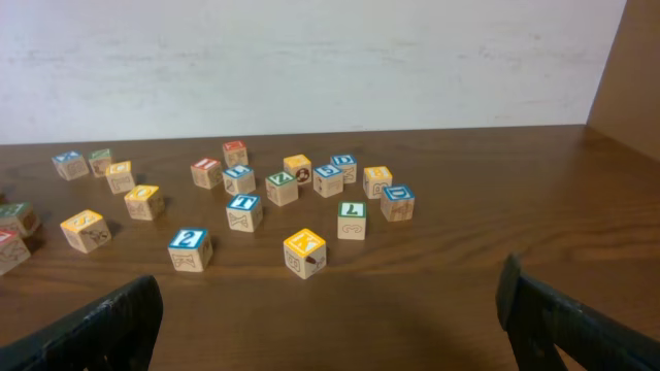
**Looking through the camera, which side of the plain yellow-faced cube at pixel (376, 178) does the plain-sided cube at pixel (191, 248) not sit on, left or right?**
right

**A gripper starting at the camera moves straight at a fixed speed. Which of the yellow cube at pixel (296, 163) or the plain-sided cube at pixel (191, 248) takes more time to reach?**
the yellow cube

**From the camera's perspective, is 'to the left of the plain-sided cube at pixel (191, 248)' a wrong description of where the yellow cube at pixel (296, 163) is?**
yes

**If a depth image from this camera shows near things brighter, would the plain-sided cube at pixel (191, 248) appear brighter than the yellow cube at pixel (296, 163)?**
yes

